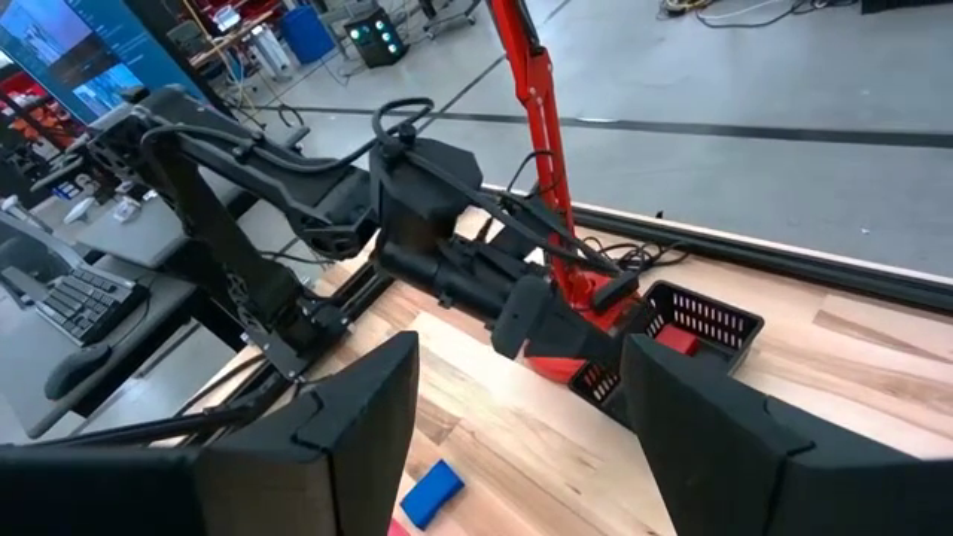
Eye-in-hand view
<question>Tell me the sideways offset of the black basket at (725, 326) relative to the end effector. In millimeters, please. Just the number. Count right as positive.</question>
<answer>231</answer>
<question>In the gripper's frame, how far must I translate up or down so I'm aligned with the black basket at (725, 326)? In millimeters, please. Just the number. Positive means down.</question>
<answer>161</answer>
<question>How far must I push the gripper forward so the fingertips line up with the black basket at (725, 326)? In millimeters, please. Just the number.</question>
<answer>325</answer>
